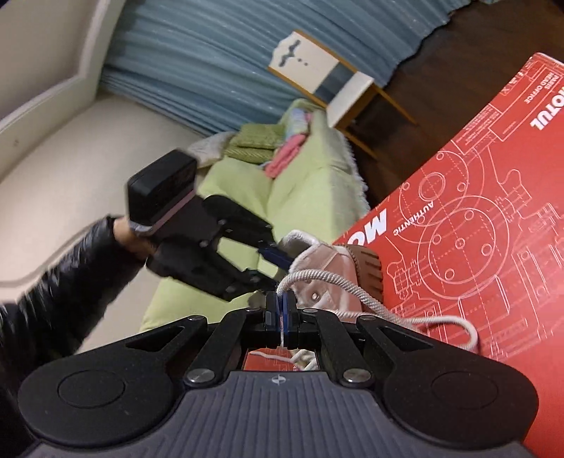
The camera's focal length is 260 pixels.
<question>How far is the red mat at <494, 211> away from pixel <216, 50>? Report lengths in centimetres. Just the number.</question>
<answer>236.5</answer>
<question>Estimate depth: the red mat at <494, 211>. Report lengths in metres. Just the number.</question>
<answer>0.196</answer>
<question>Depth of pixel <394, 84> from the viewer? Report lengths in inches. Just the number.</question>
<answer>69.2</answer>
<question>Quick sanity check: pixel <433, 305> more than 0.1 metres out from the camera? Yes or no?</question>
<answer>Yes.</answer>
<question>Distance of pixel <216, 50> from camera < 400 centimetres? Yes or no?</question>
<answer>Yes.</answer>
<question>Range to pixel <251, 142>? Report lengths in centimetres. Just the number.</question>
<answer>192.2</answer>
